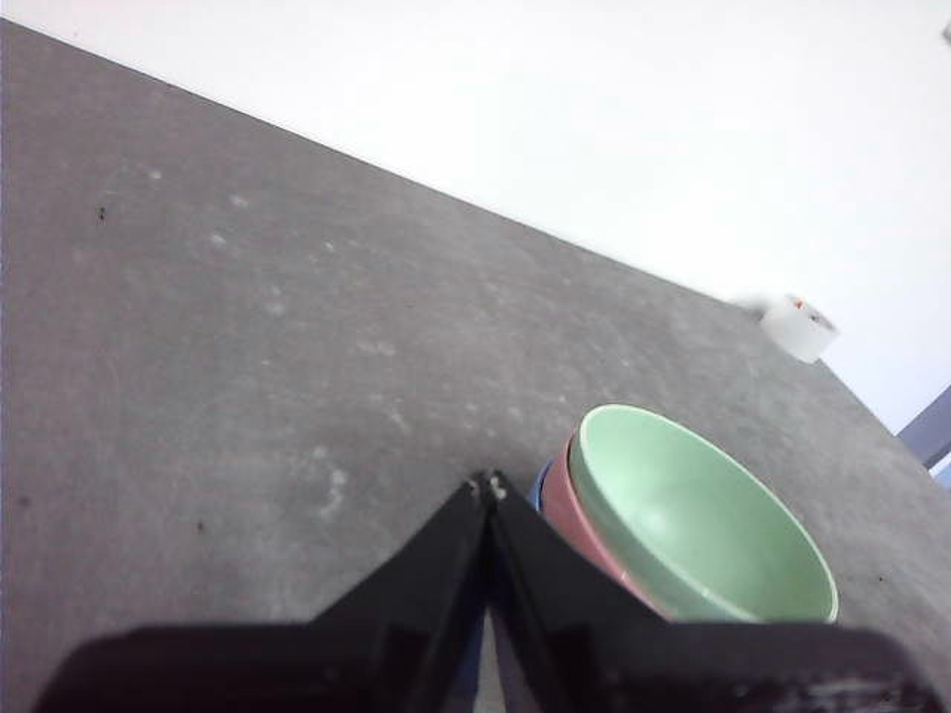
what's the side-to-side gap from the fingers to the red bowl at pixel (583, 523)
Tell me briefly. Answer: For the red bowl at pixel (583, 523): 1.8 inches right.
What's the vertical misalignment between the gripper heading and the red bowl at pixel (583, 523), seen in the wrist cam? Tell me briefly. Answer: Estimate: 4.3 inches down.
What is the depth gap between the gripper fingertips and the red bowl at pixel (583, 523), along the approach direction only? Tell me briefly. Answer: About 5.9 inches along the axis.
Relative to the TCP, is the green bowl at pixel (697, 520) off to the right? (yes/no) Answer: yes
To have my jaws aim straight at the green bowl at pixel (697, 520), which way in my camera view: up or down? Answer in a sentence. Answer: I'd say down.
How far ahead of the fingertips, in the direction they point, is the green bowl at pixel (697, 520)? Tell me briefly. Answer: Looks like 9.5 inches.
